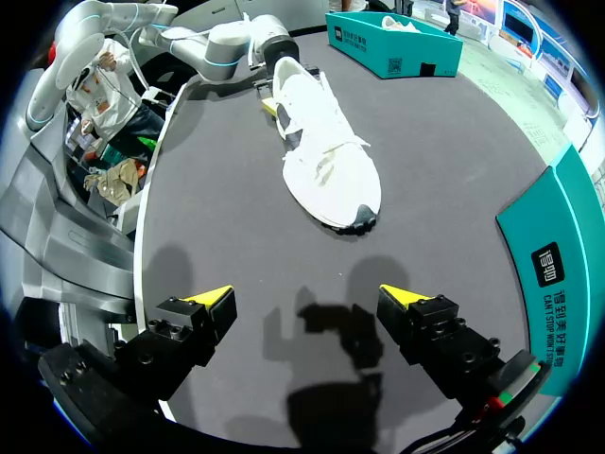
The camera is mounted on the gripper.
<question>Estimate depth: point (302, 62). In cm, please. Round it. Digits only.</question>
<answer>48</answer>
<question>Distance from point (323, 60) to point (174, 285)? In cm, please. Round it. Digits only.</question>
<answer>68</answer>
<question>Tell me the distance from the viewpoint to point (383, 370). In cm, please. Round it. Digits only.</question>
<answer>17</answer>
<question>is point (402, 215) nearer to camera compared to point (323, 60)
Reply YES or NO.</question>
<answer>YES</answer>
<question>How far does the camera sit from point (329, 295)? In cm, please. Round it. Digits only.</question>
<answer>22</answer>
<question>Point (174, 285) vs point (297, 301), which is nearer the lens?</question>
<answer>point (297, 301)</answer>
